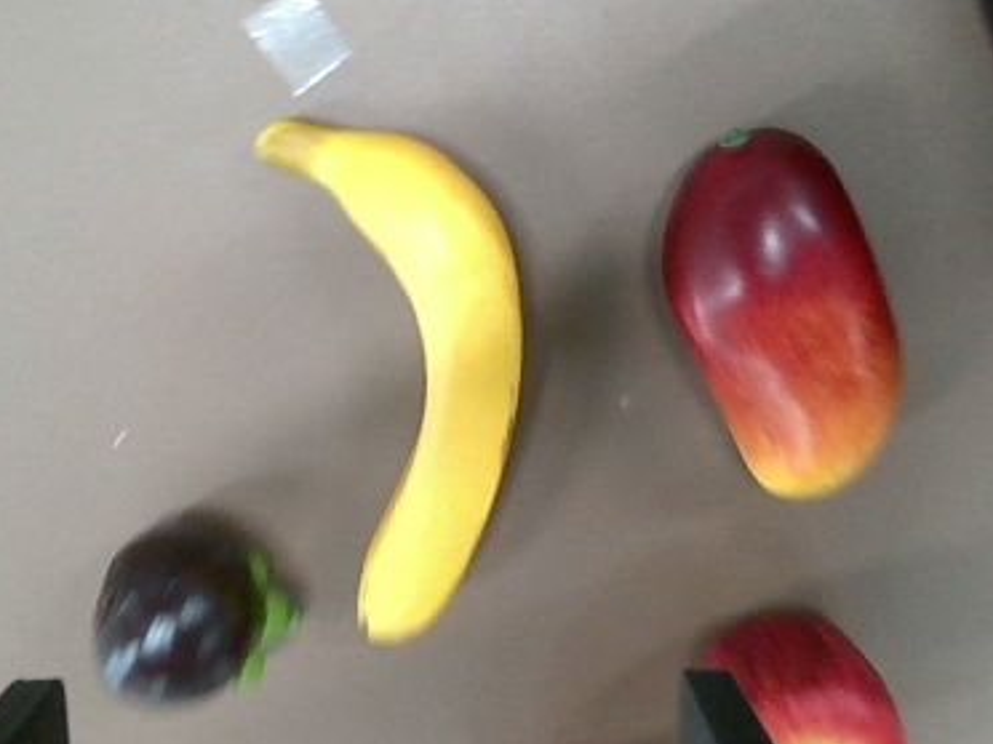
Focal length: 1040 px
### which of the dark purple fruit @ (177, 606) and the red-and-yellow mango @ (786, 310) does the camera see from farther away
dark purple fruit

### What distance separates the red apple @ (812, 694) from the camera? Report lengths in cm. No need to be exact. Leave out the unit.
34

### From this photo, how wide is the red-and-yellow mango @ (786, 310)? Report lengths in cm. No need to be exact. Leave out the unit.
6

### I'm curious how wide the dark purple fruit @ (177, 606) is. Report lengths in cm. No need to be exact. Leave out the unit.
7

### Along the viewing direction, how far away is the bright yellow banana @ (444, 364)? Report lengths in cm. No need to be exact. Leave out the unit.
34

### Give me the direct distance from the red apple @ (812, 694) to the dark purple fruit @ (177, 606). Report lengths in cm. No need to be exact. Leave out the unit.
21

